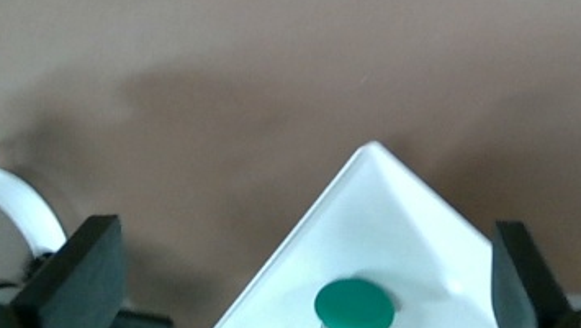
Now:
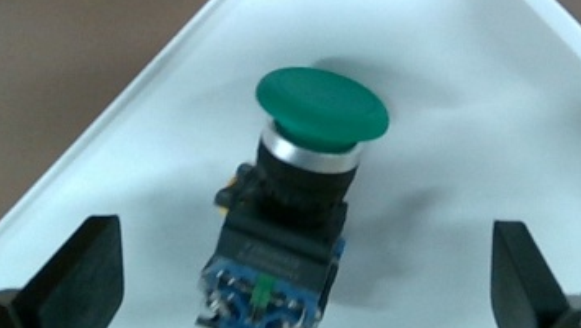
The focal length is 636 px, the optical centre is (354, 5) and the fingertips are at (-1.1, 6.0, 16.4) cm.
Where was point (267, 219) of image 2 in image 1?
out of view
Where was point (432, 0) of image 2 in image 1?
[417, 236]
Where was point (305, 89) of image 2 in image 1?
[342, 301]
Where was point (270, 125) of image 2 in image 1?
[324, 324]
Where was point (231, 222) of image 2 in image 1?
out of view
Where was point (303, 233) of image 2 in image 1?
out of view
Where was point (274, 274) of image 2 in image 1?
out of view
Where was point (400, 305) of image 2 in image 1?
out of view
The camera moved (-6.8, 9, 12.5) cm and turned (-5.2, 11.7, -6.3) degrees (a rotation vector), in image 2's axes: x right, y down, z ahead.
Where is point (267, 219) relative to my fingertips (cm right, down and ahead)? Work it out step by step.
Match in image 1: out of view, so can't triangulate
Depth ~ 19.5 cm
Right of the camera = (x - centre x) * depth / focal length = (267 - 354) * 19.5 / 636 = -2.7 cm
Down from the camera = (y - centre y) * depth / focal length = (219 - 5) * 19.5 / 636 = 6.6 cm
Offset = (right, down, depth) - fingertips = (-2.7, 6.6, 19.5) - (-1.1, 6.0, 16.4) = (-1.6, 0.6, 3.1) cm
Between the fingers? no
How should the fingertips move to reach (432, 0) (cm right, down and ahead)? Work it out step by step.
Match in image 1: (417, 236)
Lens distortion: small
Corrected for the turn = (417, 236) rotated by (5.2, -11.7, 6.3) degrees = (265, 172)
Shift in y = 172 - 0 = 172 px
Pixels from centre = 172 - 5 = 167 px
Depth = (focal length * move down - pixels from centre * move ahead) / shift = (636 * 9 - 167 * 12.5) / 172 = (5724 - 2087.5) / 172 = 3636.5 / 172 = 21.1 cm
Right of the camera = (x - centre x) * depth / focal length = (432 - 354) * 21.1 / 636 = 2.6 cm
Down from the camera = (y - centre y) * depth / focal length = (0 - 5) * 21.1 / 636 = -0.2 cm
Offset = (right, down, depth) - fingertips = (2.6, -0.2, 21.1) - (-1.1, 6.0, 16.4) = (3.7, -6.2, 4.7) cm
Between the fingers? no
